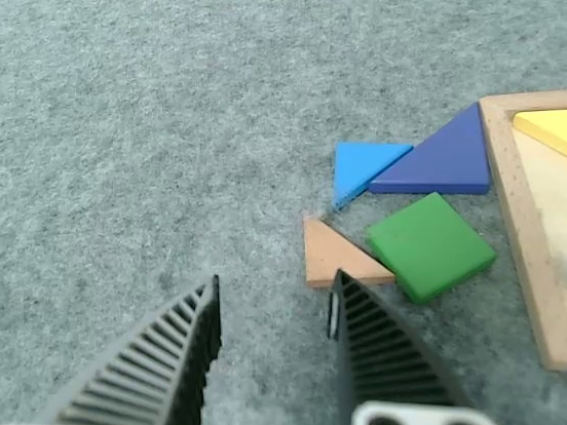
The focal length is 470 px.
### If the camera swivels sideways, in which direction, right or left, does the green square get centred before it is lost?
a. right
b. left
a. right

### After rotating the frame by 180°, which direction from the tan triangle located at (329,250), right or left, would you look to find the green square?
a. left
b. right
a. left

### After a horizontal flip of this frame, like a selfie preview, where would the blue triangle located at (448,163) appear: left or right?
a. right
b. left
b. left

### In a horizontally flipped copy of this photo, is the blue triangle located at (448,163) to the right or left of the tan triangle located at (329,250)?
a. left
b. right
a. left

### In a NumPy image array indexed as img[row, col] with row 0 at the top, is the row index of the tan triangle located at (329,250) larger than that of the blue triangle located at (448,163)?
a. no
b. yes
b. yes

